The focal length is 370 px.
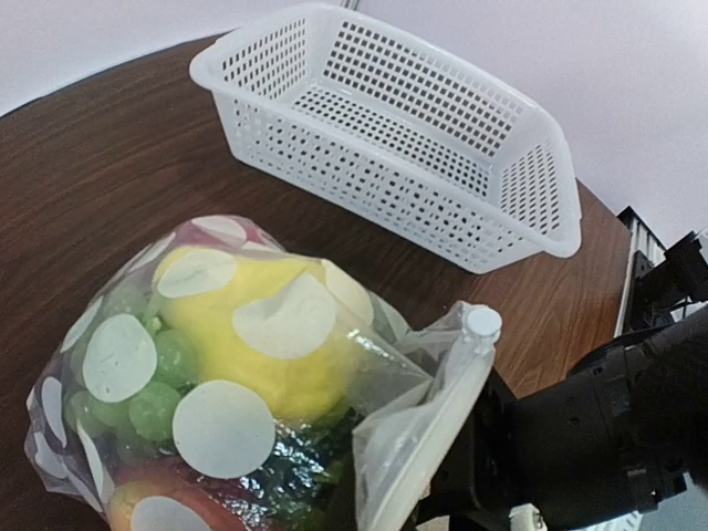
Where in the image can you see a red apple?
(144, 503)

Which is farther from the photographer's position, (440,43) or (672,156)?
(440,43)

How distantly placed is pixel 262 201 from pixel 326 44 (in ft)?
0.804

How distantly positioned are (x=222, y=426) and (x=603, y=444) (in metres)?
0.110

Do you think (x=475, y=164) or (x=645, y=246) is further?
(x=645, y=246)

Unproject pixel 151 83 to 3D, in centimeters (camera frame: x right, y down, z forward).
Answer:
(-26.0, -23.6, 36.3)

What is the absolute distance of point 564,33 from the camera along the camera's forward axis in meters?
0.464

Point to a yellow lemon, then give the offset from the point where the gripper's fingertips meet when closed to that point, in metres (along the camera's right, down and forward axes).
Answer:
(249, 339), offset (-0.035, -0.034, 0.013)

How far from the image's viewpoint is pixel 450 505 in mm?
85

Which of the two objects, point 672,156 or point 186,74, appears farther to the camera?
point 672,156

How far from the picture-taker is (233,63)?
0.924ft

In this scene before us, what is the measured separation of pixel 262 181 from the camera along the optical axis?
0.332 meters

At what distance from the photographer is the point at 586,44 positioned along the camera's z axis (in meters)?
0.453

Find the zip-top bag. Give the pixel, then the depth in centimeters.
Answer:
(331, 365), 11.0 centimeters

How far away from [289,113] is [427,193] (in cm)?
11.3

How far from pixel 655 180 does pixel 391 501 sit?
71.4 cm

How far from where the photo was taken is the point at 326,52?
41.3 cm

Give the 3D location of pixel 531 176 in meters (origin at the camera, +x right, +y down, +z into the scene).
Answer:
(0.185, -0.110, 0.371)

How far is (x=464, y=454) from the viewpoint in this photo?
0.094 meters

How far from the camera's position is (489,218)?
0.246 m
